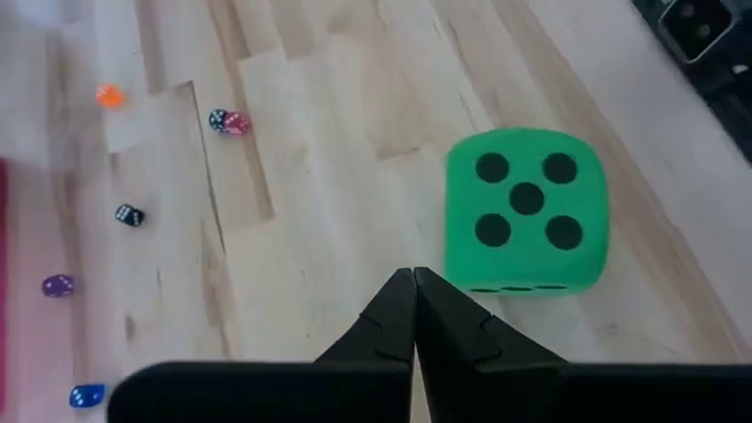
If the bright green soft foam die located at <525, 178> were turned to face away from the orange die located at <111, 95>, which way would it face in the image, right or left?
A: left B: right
B
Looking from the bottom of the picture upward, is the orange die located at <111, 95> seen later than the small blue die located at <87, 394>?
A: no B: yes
B
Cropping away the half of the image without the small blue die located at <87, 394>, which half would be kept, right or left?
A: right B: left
B
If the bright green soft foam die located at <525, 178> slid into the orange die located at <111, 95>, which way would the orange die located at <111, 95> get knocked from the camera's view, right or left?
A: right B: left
B
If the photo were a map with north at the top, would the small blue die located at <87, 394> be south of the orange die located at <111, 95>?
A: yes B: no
A
